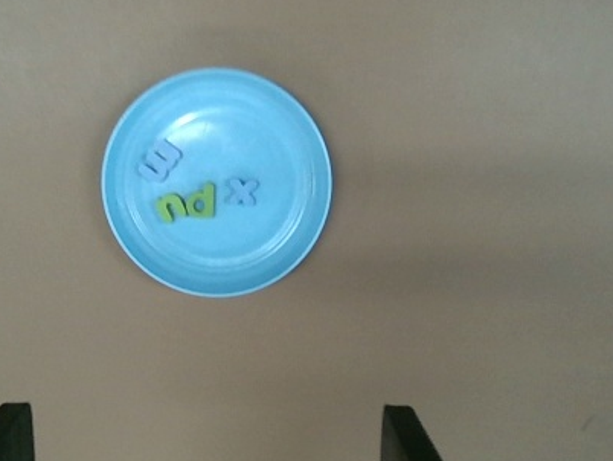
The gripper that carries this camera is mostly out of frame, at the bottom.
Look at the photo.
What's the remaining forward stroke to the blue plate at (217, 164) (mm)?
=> 375 mm
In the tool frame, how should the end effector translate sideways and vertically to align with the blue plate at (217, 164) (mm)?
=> left 15 mm and up 76 mm
